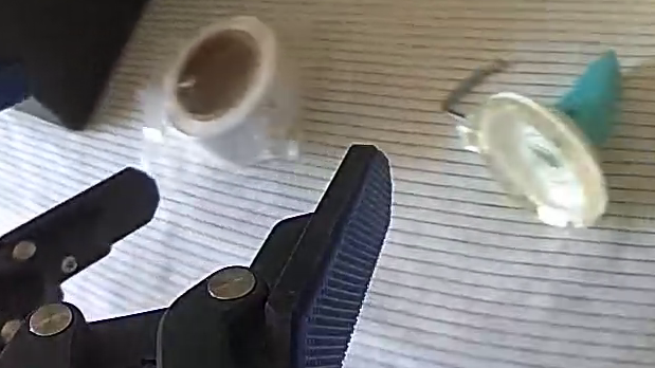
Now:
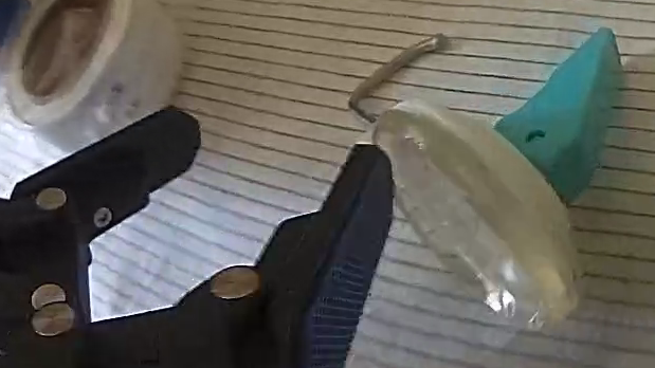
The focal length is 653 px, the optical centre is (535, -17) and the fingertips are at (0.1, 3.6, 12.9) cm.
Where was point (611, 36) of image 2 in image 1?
[613, 56]
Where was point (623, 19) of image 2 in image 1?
[620, 44]
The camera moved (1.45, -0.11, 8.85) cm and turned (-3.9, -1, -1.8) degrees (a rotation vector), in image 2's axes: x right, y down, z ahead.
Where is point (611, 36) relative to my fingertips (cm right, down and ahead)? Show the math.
Match in image 1: (613, 56)
Lens distortion: small
Without the rotation = (613, 56) rotated by (3.9, 1, 1.8) degrees = (623, 14)
Shift in y = 14 - 36 = -22 px
Pixels from centre = 14 - (-17) = 31 px
Depth = (focal length * move down - pixels from centre * move ahead) / shift = (653 * (-0.11) - 31 * 8.85) / (-22) = (-71.83 - 274.35) / (-22) = -346.18 / (-22) = 15.7 cm
Right of the camera = (x - centre x) * depth / focal length = (611 - 535) * 15.7 / 653 = 1.8 cm
Down from the camera = (y - centre y) * depth / focal length = (36 - (-17)) * 15.7 / 653 = 1.3 cm
From the fingertips = (right, down, depth) - fingertips = (1.8, 1.3, 15.7) - (0.1, 3.6, 12.9) = (1.7, -2.3, 2.8) cm
Between the fingers? no
